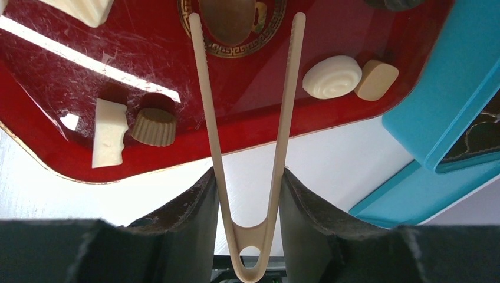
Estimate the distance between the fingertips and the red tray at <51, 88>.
11.3 cm
